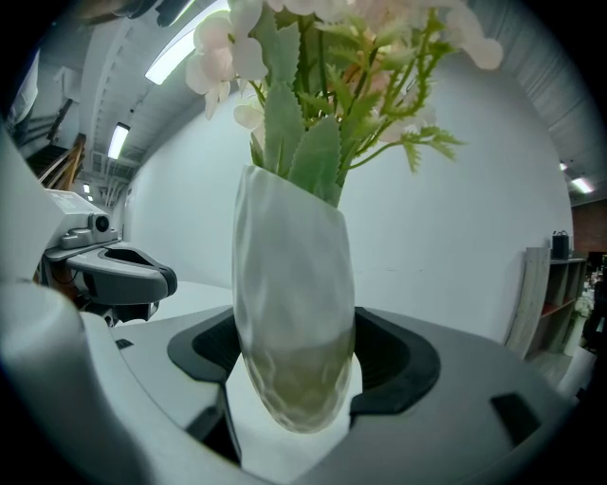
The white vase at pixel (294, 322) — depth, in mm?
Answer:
54mm
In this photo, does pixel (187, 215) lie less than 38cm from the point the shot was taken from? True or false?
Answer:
false
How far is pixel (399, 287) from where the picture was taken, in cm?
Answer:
43.4cm
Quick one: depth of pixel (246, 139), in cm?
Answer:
68.8cm
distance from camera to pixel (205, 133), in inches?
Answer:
33.7in
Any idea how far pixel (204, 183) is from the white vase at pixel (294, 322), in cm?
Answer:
106.0cm
